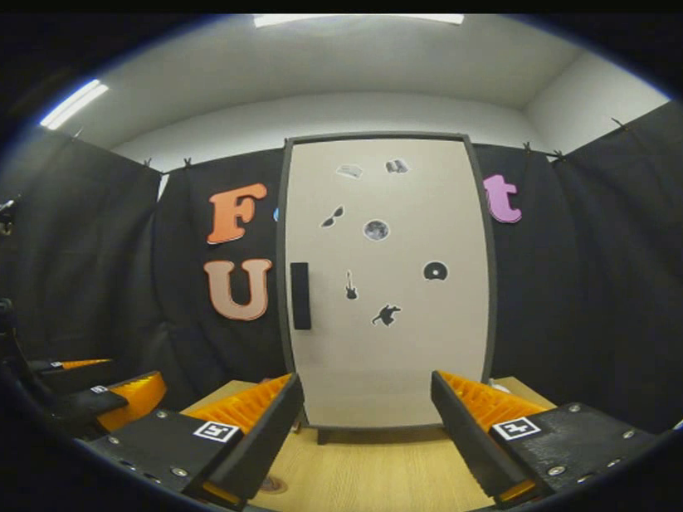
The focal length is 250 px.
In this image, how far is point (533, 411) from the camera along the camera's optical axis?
58 mm

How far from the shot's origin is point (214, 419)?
0.071 m

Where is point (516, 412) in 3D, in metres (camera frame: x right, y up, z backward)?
(0.072, -0.071, -0.063)

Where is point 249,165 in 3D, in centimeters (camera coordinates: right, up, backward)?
(-39.1, 44.4, -93.5)

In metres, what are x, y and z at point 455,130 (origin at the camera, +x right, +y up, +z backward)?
(0.529, 0.734, -0.983)

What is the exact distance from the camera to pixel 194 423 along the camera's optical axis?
59mm

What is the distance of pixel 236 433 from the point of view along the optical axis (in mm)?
59

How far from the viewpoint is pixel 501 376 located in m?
0.742

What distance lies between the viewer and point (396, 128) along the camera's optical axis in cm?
102.9

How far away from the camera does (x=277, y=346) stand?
85.4 cm

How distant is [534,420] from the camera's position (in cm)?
4.7

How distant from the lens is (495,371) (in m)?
0.749
